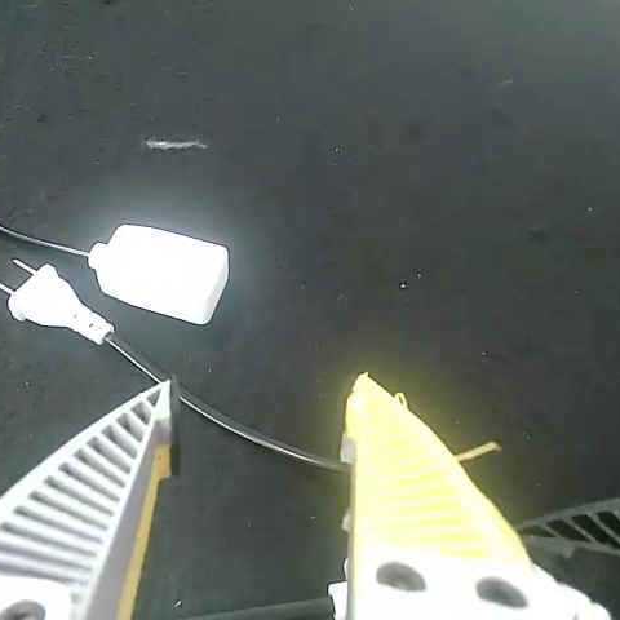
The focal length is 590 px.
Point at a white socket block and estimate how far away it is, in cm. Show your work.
Position in the image: (164, 271)
Opposite edges: (90, 250), (223, 289)
Apparent size = sqrt((223 - 90)^2 + (289 - 250)^2) = 139 px
Physical size: about 5.7 cm
Depth = focal length * physical size / apparent size = 590 * 5.7 / 139 = 24.2 cm
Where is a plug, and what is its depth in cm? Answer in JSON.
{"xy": [45, 300], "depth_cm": 23.0}
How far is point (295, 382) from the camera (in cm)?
23.4
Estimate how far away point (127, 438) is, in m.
0.102
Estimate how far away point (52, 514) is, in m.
0.085
